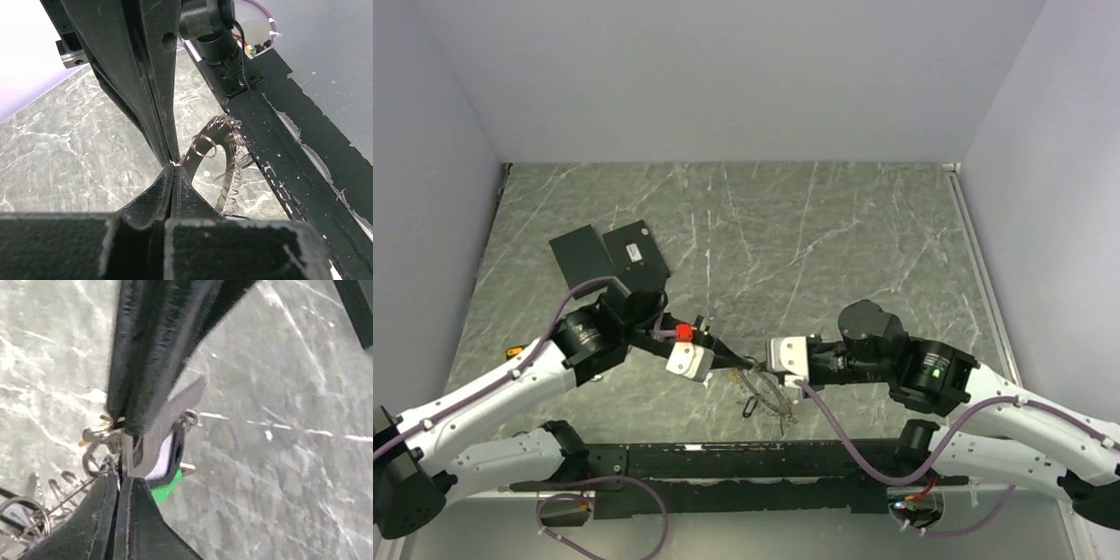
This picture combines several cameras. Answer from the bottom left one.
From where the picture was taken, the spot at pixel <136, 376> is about 12.6 cm away.
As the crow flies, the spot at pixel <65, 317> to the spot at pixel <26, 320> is 2.8 cm.
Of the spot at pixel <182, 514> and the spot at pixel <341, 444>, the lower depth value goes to the spot at pixel <182, 514>.
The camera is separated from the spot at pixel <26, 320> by 37.4 cm.
